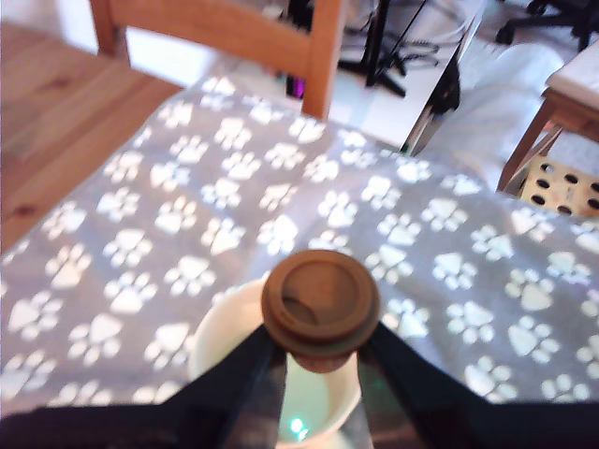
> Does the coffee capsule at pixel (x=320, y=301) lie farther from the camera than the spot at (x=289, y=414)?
nope
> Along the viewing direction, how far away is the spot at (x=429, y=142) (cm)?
123.9 centimetres
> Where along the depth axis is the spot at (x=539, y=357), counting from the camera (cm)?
28.3 centimetres
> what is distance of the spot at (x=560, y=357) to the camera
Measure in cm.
28.3 centimetres
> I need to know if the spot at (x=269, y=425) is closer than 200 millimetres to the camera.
yep
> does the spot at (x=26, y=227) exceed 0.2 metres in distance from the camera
yep
